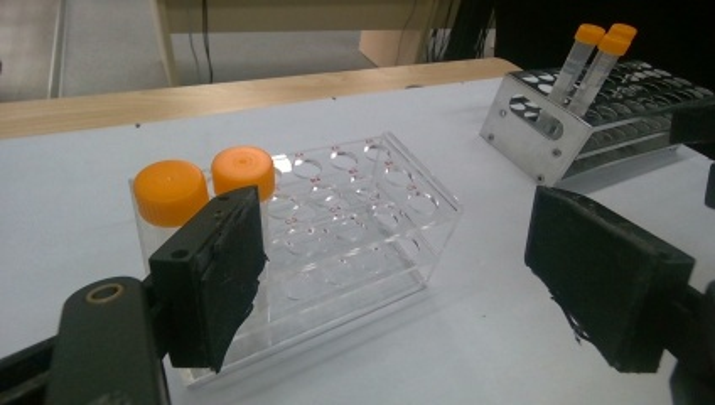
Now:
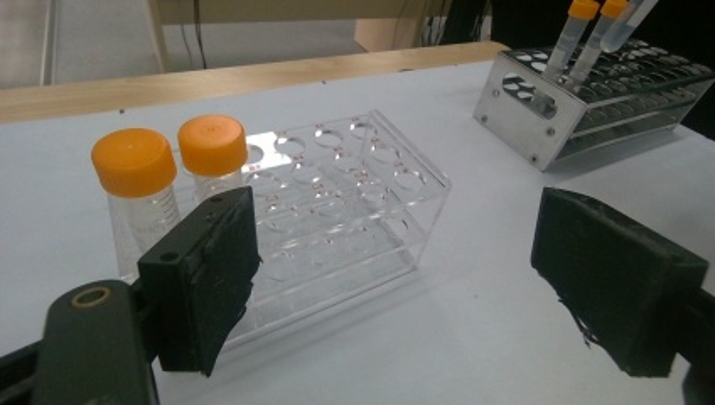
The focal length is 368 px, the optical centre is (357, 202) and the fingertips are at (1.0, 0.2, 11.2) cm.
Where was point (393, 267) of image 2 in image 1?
[404, 286]
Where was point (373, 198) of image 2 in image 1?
[387, 221]
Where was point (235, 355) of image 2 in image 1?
[251, 371]
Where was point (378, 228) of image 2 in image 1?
[390, 248]
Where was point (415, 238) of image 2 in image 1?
[426, 259]
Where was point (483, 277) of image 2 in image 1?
[490, 297]
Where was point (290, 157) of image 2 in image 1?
[307, 179]
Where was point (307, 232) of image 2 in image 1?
[323, 252]
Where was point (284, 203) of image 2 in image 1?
[302, 225]
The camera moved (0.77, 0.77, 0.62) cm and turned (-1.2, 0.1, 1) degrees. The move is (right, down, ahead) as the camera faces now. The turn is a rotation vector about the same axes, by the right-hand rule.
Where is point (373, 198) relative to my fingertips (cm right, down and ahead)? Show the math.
Match in image 1: (387, 221)
Lens distortion: small
With the camera's turn undone = (387, 221) rotated by (1.2, -0.1, -1) degrees = (387, 213)
Disparity in y = 213 - 198 = 15 px
Pixels from centre = 213 - 202 = 11 px
Depth = (focal length * move down - pixels from centre * move ahead) / disparity = (368 * 0.77 - 11 * 0.62) / 15 = (283.36 - 6.82) / 15 = 276.54 / 15 = 18.4 cm
Right of the camera = (x - centre x) * depth / focal length = (373 - 357) * 18.4 / 368 = 0.8 cm
Down from the camera = (y - centre y) * depth / focal length = (198 - 202) * 18.4 / 368 = -0.2 cm
Offset = (right, down, depth) - fingertips = (0.8, -0.2, 18.4) - (1.0, 0.2, 11.2) = (-0.2, -0.4, 7.2) cm
Would closing now pinch that exact spot? no
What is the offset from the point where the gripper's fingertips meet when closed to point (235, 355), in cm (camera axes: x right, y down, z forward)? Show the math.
Match in image 1: (251, 371)
Lens distortion: small
With the camera's turn undone = (251, 371) rotated by (1.2, -0.1, -1) degrees = (254, 364)
Disparity in x = 254 - 235 = 19 px
Pixels from centre = 254 - 357 = -103 px
Depth = (focal length * move right - pixels from centre * move ahead) / disparity = (368 * 0.77 - (-103) * 0.62) / 19 = (283.36 - (-63.86)) / 19 = 347.22 / 19 = 18.3 cm
Right of the camera = (x - centre x) * depth / focal length = (235 - 357) * 18.3 / 368 = -6.1 cm
Down from the camera = (y - centre y) * depth / focal length = (355 - 202) * 18.3 / 368 = 7.6 cm
Offset = (right, down, depth) - fingertips = (-6.1, 7.6, 18.3) - (1.0, 0.2, 11.2) = (-7.1, 7.4, 7.1) cm
Would closing now pinch that exact spot? no
